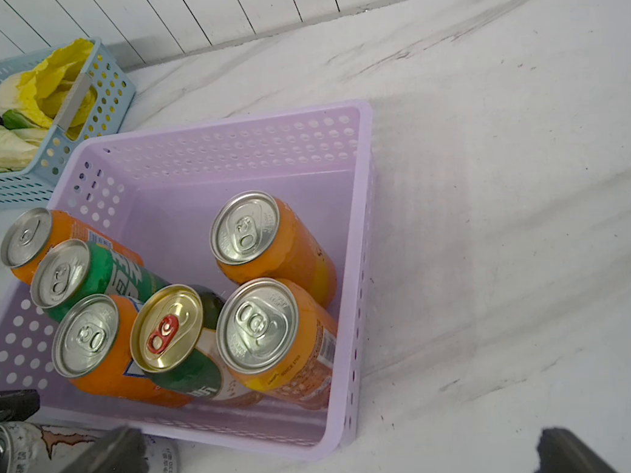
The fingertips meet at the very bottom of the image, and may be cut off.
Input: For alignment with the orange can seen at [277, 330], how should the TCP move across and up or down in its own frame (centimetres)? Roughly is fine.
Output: Left: 4 cm / down: 7 cm.
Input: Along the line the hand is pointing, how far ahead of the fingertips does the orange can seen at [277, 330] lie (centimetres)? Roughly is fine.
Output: About 12 cm.
